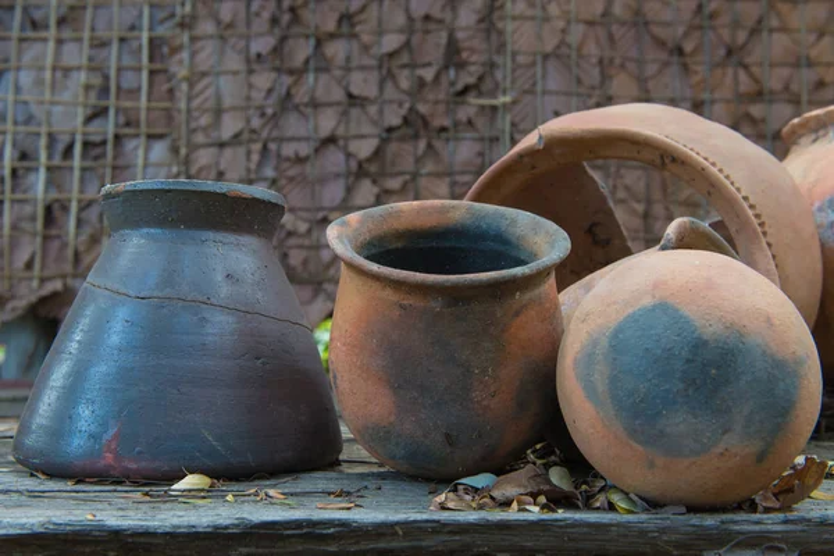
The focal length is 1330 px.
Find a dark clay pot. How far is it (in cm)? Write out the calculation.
Location: (182, 348)
Edges: (129, 476), (246, 186)
Size in pixels = √((246 − 129)² + (476 − 186)²) = 313 px
Actual size ≈ 23.7 cm
Distance = focal length × actual size ÷ size in pixels = 1330 × 23.7 ÷ 313 = 100.7 cm
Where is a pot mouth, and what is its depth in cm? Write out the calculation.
Location: (449, 242)
Edges: (327, 236), (569, 245)
Size in pixels = √((569 − 327)² + (245 − 236)²) = 242 px
Actual size ≈ 18.6 cm
Distance = focal length × actual size ÷ size in pixels = 1330 × 18.6 ÷ 242 = 102.2 cm
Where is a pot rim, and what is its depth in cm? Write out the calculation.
Location: (446, 280)
Edges: (327, 238), (569, 252)
Size in pixels = √((569 − 327)² + (252 − 238)²) = 242 px
Actual size ≈ 17.1 cm
Distance = focal length × actual size ÷ size in pixels = 1330 × 17.1 ÷ 242 = 94.0 cm
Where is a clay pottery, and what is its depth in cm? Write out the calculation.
Location: (683, 156)
Edges: (516, 145), (813, 225)
Size in pixels = √((813 − 516)² + (225 − 145)²) = 308 px
Actual size ≈ 27.3 cm
Distance = focal length × actual size ÷ size in pixels = 1330 × 27.3 ÷ 308 = 117.9 cm
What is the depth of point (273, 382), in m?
1.02
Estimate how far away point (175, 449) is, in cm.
97.0
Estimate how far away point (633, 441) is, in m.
0.85
